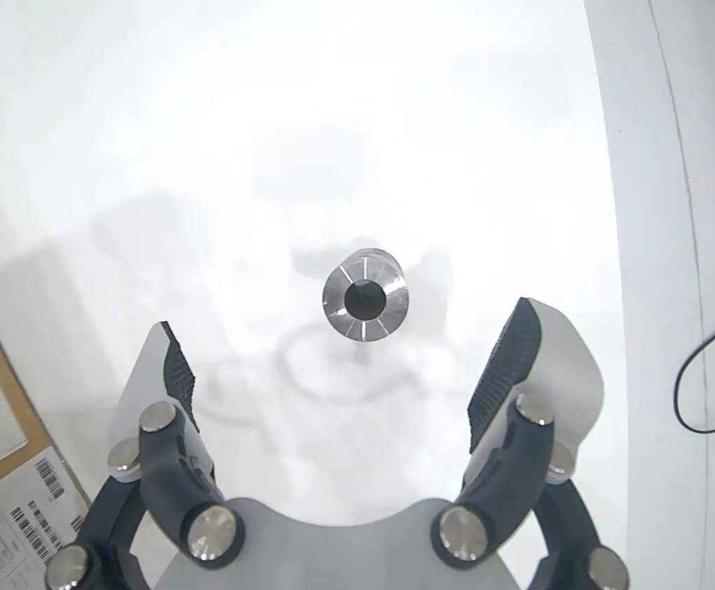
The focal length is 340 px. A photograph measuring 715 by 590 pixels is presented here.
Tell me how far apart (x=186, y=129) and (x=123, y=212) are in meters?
0.064

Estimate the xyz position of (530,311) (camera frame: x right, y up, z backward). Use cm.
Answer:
(4.7, -0.5, -9.4)

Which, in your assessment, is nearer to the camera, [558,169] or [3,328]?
[558,169]

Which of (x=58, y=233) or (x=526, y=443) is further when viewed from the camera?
(x=58, y=233)

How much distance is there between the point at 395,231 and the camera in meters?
0.190

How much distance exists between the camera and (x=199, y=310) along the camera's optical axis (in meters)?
0.211

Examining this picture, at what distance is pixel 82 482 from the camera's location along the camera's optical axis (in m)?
0.257

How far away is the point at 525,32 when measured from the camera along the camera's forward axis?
160 mm

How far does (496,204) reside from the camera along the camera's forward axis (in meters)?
0.182

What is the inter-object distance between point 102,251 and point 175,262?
0.049 m

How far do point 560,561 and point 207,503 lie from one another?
7.4 centimetres

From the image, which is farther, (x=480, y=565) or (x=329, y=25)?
(x=329, y=25)

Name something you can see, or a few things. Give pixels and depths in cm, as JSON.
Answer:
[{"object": "small metal cylinder", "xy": [365, 304], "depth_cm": 14.3}]

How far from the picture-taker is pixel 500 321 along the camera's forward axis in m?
0.198

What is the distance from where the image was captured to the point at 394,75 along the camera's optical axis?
0.559ft

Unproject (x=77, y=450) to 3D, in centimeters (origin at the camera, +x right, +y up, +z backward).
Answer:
(-21.3, -11.9, -24.9)

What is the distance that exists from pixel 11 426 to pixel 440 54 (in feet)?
1.214

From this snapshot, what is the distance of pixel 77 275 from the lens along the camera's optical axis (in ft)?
0.699
